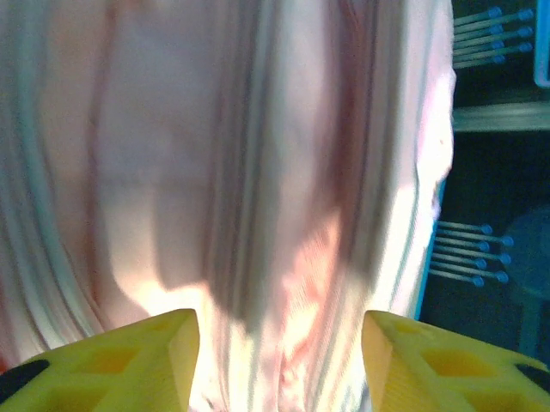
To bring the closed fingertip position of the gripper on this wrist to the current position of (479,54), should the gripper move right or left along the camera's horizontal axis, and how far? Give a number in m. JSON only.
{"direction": "right", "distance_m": 0.376}

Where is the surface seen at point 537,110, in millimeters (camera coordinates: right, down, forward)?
(545, -198, 687)

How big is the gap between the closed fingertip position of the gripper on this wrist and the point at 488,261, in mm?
733

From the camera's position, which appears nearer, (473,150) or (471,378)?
(471,378)

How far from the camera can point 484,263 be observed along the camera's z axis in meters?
0.680

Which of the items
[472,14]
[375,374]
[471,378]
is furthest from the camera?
[472,14]

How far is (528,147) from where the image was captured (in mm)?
700

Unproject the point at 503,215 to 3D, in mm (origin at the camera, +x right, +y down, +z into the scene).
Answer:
(474, 20, 688)

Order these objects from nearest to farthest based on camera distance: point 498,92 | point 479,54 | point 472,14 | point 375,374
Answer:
point 375,374, point 472,14, point 479,54, point 498,92

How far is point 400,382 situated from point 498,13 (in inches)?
25.94

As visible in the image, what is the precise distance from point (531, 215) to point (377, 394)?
758 mm

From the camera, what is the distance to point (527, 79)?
63.6cm

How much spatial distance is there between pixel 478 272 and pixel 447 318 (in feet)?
0.376

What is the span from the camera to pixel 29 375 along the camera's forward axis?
6.0 cm

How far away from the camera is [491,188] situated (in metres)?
0.717

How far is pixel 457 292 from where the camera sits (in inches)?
27.20

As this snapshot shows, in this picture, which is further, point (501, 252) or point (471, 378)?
point (501, 252)

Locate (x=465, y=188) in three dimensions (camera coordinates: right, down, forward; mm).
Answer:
(429, -39, 748)

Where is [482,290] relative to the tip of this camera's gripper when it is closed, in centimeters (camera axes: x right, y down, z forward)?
(41.6, 13.7, 57.4)

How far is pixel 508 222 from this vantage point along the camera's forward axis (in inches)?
26.73

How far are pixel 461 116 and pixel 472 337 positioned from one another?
1.595 ft

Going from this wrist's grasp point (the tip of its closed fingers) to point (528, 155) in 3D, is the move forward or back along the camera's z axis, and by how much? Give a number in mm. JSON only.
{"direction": "forward", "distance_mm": 602}

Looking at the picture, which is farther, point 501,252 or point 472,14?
point 501,252

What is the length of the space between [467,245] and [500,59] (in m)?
0.368

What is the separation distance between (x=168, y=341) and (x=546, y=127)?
86.5cm

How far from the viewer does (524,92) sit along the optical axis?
2.193 feet

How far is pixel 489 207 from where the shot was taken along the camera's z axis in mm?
708
